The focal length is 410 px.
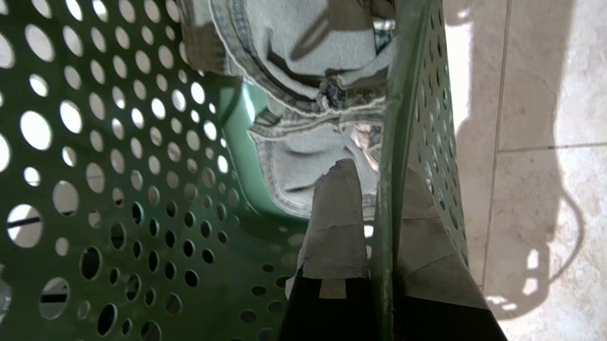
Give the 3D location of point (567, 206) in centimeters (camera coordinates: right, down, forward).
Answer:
(31.6, 4.3, 46.6)

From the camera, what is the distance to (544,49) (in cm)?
39.2

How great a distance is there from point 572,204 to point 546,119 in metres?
0.120

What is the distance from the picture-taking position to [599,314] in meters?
0.529

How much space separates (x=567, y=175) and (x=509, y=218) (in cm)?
8.3

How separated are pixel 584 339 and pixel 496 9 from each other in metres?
0.486

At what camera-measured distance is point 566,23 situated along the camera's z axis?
0.378 meters

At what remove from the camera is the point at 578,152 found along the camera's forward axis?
0.435m

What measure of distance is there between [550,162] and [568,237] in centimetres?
11.4

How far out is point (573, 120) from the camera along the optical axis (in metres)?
0.420

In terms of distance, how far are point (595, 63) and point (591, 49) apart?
0.64 inches

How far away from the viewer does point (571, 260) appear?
1.637ft

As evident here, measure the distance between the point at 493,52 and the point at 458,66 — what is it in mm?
36

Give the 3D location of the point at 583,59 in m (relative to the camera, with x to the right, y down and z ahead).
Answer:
(0.279, -0.111, 0.391)

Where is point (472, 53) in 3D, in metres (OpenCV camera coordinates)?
(0.168, -0.117, 0.401)

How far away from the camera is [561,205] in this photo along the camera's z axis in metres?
0.467

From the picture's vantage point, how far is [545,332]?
0.553 metres

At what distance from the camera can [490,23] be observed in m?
0.386
